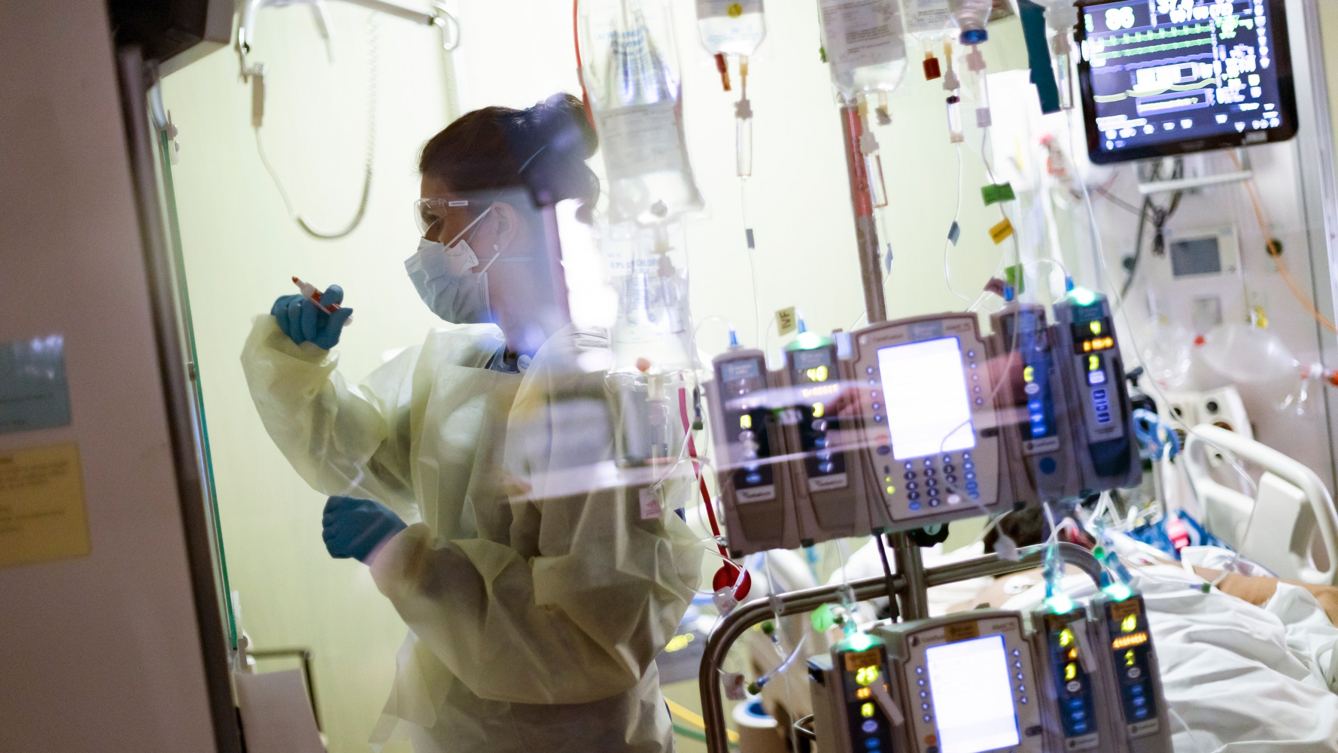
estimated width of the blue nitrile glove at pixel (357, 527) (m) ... 0.09
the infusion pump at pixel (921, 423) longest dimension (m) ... 0.54
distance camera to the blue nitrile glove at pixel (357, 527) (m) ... 1.82
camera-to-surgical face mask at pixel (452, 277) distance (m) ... 1.93
